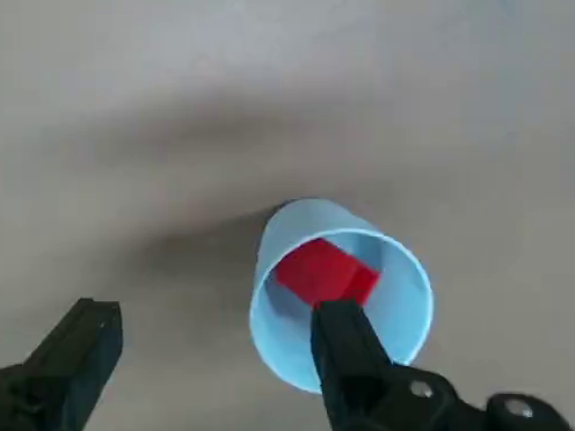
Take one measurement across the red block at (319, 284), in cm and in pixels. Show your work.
Actual size: about 3.0 cm
Edge pixels: (307, 304), (341, 250)
Apparent size = sqrt((341 - 307)^2 + (304 - 250)^2) = 64 px
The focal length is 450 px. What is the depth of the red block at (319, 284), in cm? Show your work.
Distance from the camera = focal length * actual size / apparent size = 450 * 3.0 / 64 = 21.1 cm
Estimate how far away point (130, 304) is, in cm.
26.8
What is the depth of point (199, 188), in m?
0.26
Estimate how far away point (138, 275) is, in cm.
26.4
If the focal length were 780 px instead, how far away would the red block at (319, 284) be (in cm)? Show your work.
Distance from the camera = focal length * actual size / apparent size = 780 * 3.0 / 64 = 36.6 cm
